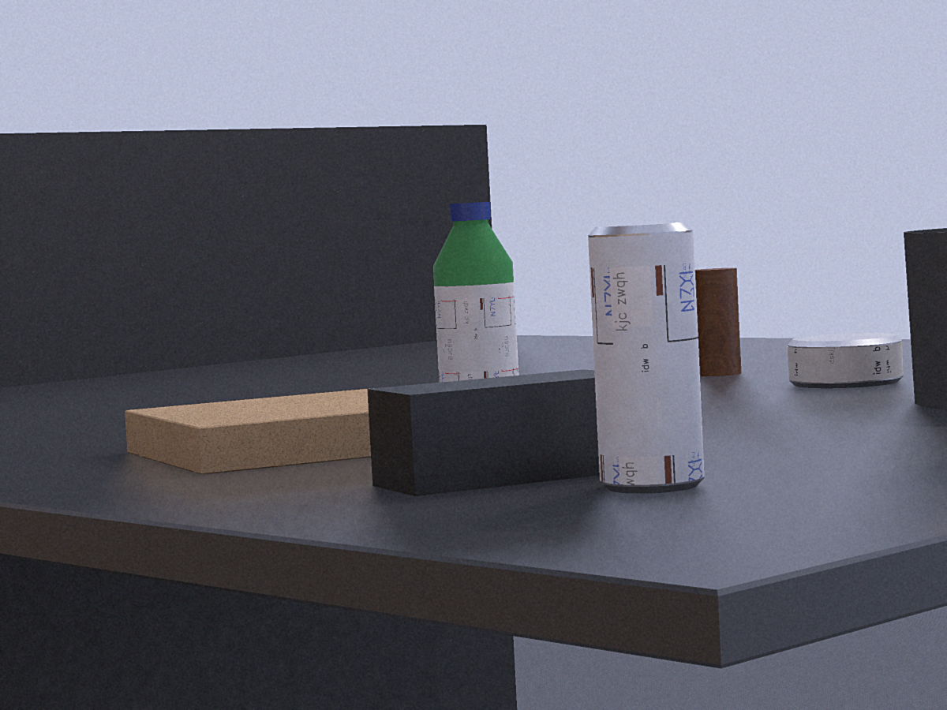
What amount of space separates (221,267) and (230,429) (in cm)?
97.6

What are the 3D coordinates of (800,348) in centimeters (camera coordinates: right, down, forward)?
(24.3, -0.5, 161.8)

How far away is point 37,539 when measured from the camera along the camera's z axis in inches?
45.86

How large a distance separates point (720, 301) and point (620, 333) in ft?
2.27

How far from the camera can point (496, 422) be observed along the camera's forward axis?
1.14 meters

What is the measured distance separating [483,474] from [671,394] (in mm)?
118

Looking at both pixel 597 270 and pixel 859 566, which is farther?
pixel 597 270

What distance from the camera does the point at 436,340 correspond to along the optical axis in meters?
2.44

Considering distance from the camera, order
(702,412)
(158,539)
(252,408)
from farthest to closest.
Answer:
(702,412)
(252,408)
(158,539)

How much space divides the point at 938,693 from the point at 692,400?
137.90 inches

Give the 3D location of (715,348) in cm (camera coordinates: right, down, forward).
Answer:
(19.6, -0.5, 176.6)

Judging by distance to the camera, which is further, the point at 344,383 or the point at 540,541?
the point at 344,383

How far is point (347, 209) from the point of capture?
235.0 centimetres

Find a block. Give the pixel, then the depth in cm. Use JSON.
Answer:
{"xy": [484, 432], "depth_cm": 114.1}

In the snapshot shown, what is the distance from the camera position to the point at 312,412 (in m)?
1.33

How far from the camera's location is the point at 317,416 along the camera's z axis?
1300mm

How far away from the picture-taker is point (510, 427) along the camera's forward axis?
114.8cm

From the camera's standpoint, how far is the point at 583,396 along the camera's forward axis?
116.6cm

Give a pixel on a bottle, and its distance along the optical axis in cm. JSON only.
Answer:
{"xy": [474, 300], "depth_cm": 160.7}
